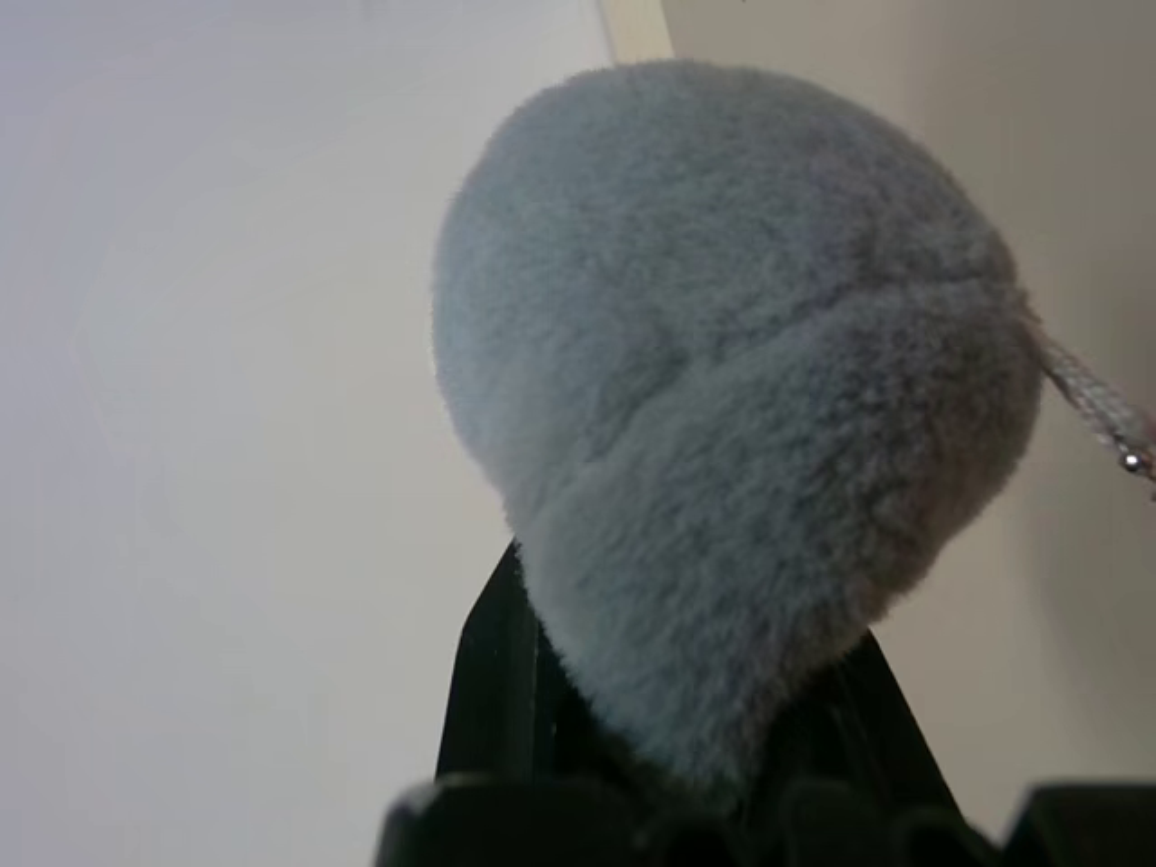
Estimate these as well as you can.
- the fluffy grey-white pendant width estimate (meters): 0.059
